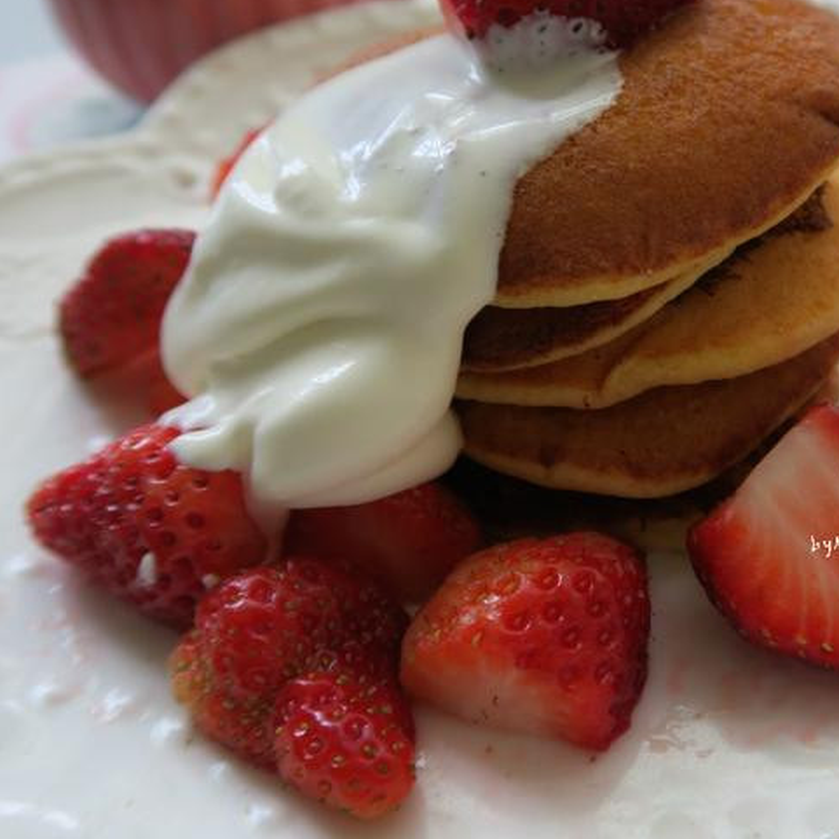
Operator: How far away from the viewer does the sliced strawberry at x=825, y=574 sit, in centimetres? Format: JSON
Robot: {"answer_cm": 22.9}
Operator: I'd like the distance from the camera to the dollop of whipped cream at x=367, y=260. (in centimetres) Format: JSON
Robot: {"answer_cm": 23.4}
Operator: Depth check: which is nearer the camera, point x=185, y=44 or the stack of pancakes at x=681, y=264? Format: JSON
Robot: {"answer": "stack of pancakes at x=681, y=264"}
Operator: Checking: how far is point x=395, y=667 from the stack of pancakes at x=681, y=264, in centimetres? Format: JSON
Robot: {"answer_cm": 6.2}
